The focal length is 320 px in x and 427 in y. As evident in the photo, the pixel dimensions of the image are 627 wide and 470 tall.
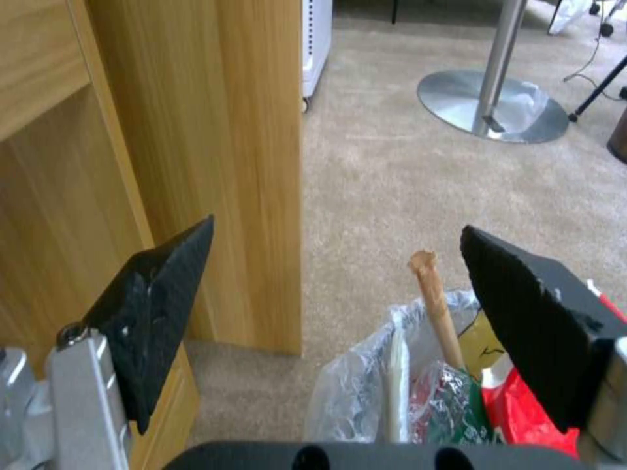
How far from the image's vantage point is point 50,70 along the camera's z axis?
21.1 cm

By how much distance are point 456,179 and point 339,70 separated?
2.844 feet

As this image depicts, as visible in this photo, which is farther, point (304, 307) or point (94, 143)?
point (304, 307)

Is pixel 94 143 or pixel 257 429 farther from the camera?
pixel 257 429

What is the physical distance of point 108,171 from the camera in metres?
0.32

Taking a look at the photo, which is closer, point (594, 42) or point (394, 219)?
point (394, 219)

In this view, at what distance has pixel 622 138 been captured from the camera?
1.05m

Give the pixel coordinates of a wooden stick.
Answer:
(436,306)

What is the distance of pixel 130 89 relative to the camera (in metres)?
0.37

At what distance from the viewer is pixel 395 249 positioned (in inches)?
31.76

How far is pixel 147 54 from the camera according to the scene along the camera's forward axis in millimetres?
349

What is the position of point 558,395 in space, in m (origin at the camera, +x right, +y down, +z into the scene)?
(0.064, 0.030, 0.080)

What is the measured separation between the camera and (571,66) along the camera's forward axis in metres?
1.61

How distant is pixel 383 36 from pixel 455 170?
1.26m

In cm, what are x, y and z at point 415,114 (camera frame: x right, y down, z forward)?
(42.6, -38.4, 129.4)

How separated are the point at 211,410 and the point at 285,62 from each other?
0.41m

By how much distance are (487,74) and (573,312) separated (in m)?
1.46

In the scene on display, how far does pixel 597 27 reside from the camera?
196.7 cm
